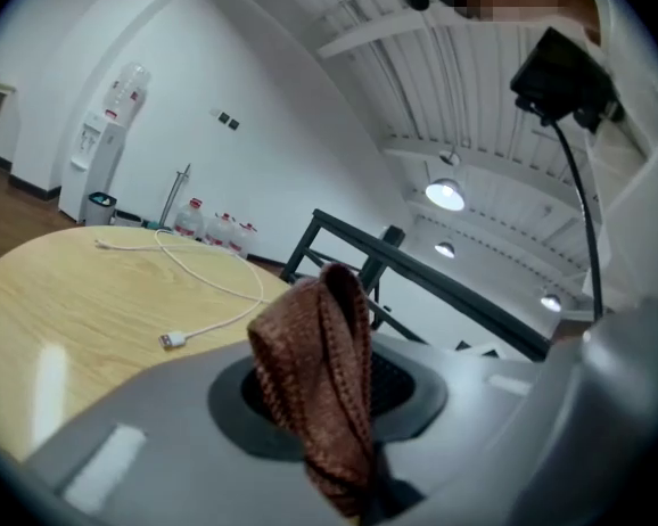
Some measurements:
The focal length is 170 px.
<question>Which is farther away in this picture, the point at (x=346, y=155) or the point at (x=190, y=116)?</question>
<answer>point at (x=346, y=155)</answer>
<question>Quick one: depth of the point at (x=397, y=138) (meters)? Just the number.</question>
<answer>2.20</answer>
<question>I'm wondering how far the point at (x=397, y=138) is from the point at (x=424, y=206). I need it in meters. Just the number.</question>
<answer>1.79</answer>
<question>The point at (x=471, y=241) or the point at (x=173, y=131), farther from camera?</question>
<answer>point at (x=471, y=241)</answer>
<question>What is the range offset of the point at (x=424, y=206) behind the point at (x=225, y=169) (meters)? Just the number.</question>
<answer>2.14</answer>
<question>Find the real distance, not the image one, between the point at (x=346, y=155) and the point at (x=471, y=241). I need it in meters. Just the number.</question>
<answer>3.90</answer>
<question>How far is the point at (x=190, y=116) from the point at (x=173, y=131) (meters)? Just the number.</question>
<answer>0.20</answer>
